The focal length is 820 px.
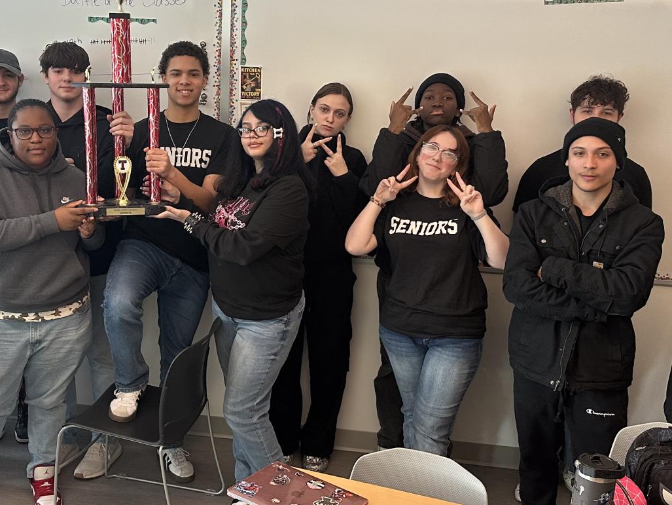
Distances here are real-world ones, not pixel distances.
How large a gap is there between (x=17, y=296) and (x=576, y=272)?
2033mm

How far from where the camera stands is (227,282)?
3.10 metres

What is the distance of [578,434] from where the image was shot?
2.95 m

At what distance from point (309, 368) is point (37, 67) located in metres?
1.91

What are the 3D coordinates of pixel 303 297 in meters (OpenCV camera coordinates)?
(-0.14, 0.18, 3.38)

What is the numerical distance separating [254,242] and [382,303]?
2.25 feet

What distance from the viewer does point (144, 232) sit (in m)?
3.50

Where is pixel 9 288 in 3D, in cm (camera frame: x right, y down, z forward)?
(-125, 14, 306)

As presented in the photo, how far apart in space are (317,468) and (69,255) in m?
1.50

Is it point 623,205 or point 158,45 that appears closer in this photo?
point 623,205

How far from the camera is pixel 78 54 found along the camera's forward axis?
11.4 ft

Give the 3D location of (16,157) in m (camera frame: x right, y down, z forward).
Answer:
(-1.20, -0.36, 2.99)

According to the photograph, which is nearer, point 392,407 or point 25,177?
point 25,177

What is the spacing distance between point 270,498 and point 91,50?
2478 mm

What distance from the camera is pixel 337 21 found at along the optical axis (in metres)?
3.66

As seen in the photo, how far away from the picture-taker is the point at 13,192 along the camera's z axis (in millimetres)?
2999

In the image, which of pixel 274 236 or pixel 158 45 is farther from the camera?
pixel 158 45

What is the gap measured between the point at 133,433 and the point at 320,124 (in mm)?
1495

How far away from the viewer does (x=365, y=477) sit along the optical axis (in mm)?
2365

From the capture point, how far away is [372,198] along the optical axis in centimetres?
322

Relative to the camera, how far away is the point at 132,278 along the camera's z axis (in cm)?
346
